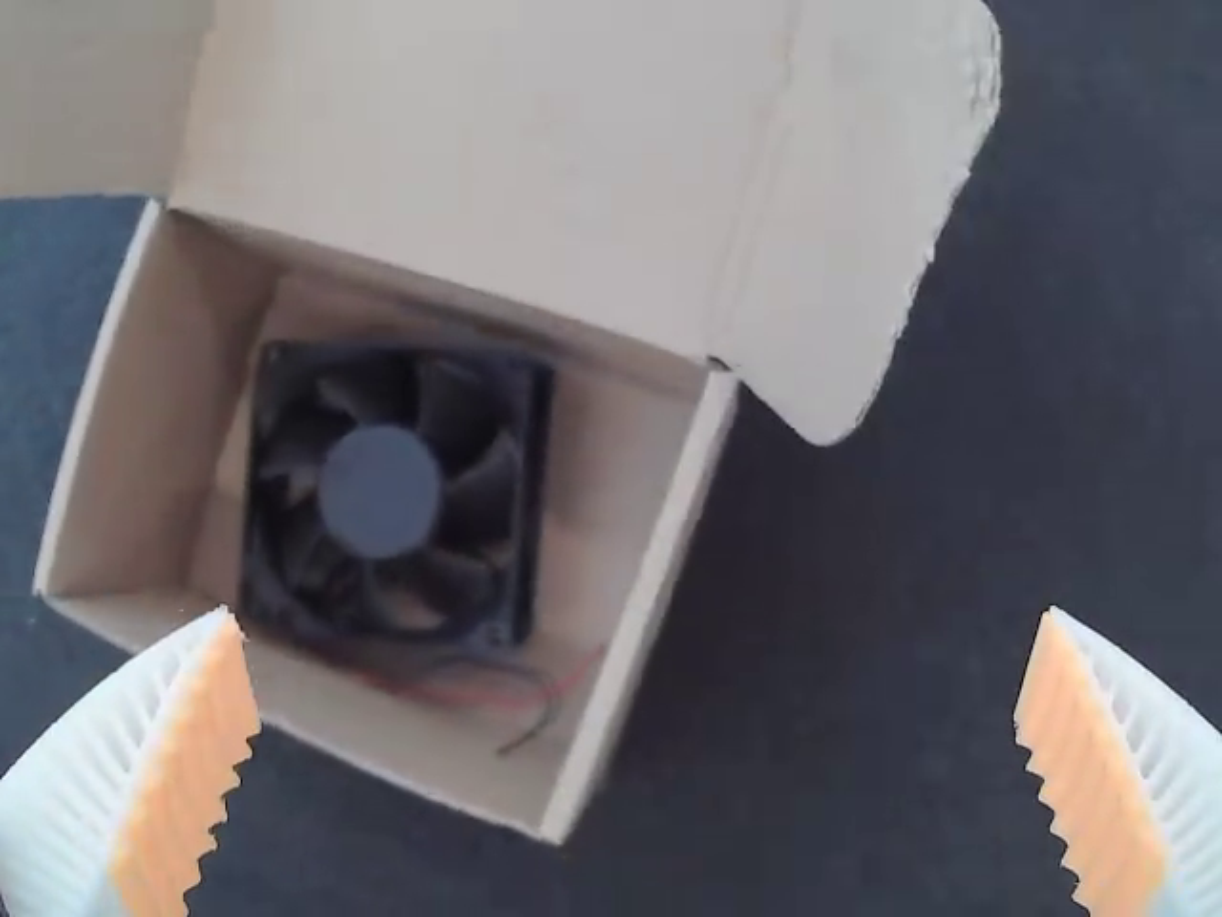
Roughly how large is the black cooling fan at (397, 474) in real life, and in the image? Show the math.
Actual size ≈ 9.3 cm
Edges: (387, 637), (405, 347)
Size in the image = √((405 - 387)² + (637 - 347)²) = 291 px
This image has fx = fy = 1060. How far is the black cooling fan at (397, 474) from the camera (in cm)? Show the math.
Depth = focal length · actual size / size in the image = 1060 · 9.3 / 291 = 33.9 cm
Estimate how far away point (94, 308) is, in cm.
36.9
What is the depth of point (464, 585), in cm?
32.8
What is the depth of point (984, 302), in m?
0.33
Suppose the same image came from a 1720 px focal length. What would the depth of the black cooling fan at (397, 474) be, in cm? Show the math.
Depth = focal length · actual size / size in the image = 1720 · 9.3 / 291 = 55.0 cm
